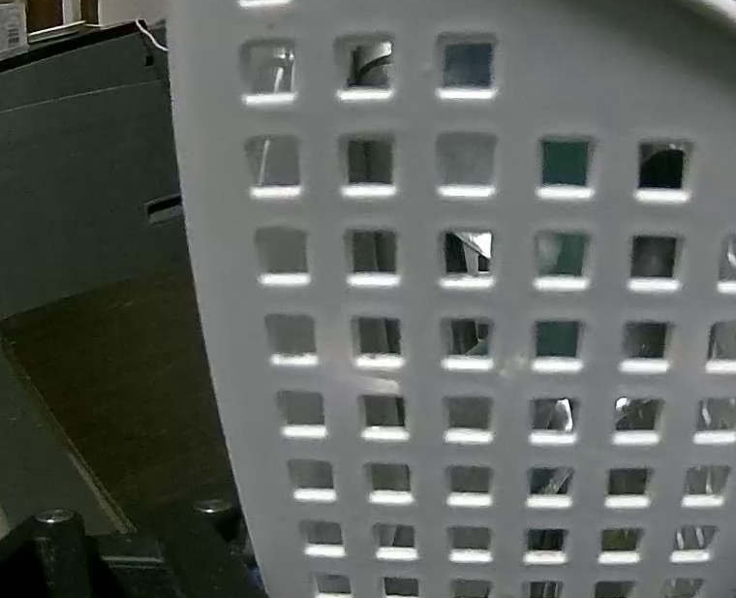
As for the white perforated utensil basket at <496, 260> and the grey cabinet at <11, 211>, the farther away is the grey cabinet.
The distance between the camera and the spot at pixel <404, 441> comes out to 9cm.
Relative to the camera, the spot at pixel <97, 66> sits at a depth of 99cm.
Looking at the spot at pixel <445, 344> and the spot at pixel <168, 419>, the one further back is the spot at pixel <168, 419>.
The spot at pixel <698, 100> appears at a camera distance of 6cm.
The image puts the spot at pixel <689, 381> at a depth of 8cm.
